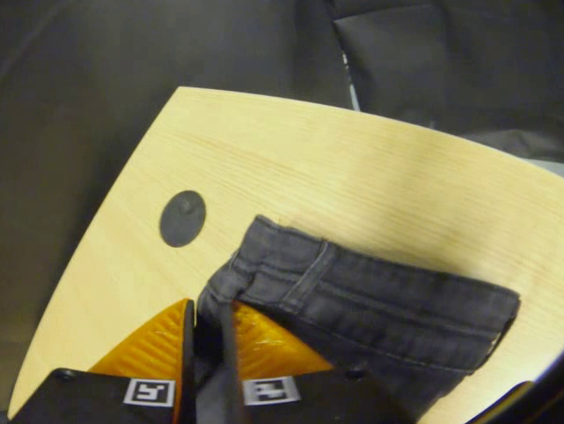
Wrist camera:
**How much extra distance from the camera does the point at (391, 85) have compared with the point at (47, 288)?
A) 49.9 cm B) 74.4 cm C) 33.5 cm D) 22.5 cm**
C)

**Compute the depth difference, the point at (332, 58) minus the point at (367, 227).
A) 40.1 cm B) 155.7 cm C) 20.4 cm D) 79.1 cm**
A)

